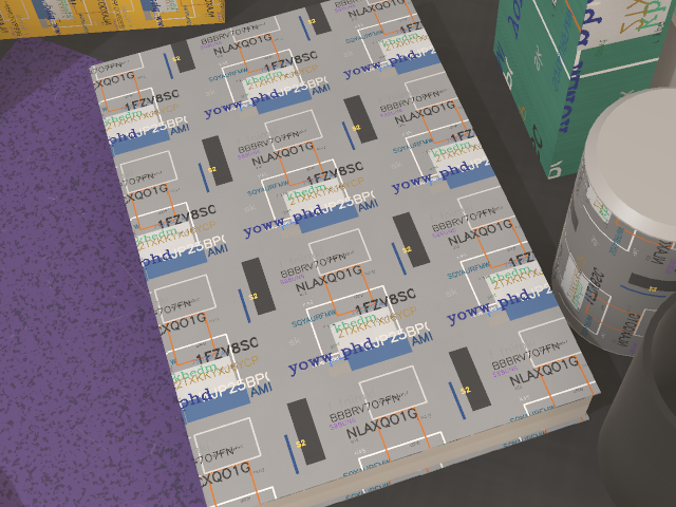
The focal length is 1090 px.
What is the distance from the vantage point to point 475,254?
494mm

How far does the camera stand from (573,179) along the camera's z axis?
21.66 inches

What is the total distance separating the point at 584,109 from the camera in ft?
1.653

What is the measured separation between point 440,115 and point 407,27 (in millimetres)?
59

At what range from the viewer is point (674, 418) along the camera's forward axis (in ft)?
1.245

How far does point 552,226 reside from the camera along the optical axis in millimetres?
537

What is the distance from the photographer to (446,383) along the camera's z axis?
463 mm

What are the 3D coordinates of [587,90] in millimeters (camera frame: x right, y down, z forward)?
(113, -74, 492)

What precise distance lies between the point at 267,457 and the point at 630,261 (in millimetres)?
167

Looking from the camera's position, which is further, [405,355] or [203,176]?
[203,176]

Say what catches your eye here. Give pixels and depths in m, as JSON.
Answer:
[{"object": "can", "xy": [658, 208], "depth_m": 0.411}]

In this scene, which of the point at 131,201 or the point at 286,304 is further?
the point at 131,201

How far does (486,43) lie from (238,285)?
209 mm

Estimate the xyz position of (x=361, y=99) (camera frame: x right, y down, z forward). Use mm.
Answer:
(12, -76, 541)

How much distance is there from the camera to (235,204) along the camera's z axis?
51.3cm

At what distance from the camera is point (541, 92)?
527 millimetres

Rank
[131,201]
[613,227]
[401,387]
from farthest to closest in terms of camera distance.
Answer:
[131,201], [401,387], [613,227]
